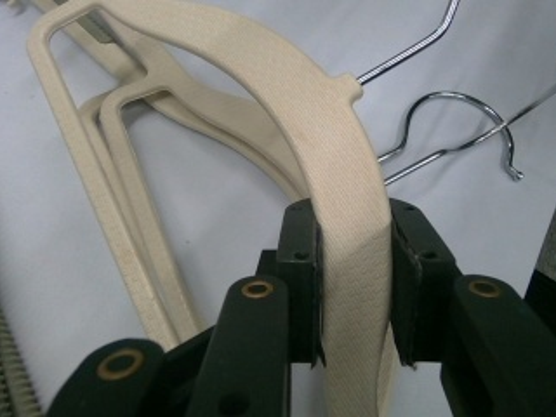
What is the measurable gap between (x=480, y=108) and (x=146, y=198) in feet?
0.465

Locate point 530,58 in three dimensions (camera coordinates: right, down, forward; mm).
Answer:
(122, -73, 170)

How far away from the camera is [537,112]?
158 mm

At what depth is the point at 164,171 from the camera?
14.1cm

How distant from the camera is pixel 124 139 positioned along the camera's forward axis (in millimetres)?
143

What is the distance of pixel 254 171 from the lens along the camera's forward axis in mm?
142

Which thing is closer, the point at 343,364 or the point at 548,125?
the point at 343,364

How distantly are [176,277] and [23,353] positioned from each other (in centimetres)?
4.7

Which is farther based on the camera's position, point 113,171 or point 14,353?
point 113,171

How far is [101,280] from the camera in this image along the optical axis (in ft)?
0.409

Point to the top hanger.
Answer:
(325, 148)

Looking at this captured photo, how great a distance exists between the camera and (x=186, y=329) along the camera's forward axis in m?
0.117

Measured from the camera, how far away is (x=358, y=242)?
0.275 ft

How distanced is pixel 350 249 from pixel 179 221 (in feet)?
0.231

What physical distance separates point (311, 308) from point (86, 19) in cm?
15.9

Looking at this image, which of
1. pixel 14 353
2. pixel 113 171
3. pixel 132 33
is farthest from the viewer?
pixel 132 33

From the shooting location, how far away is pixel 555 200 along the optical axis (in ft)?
0.464

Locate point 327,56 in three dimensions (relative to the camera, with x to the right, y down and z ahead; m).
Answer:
(0.022, -0.067, 0.166)
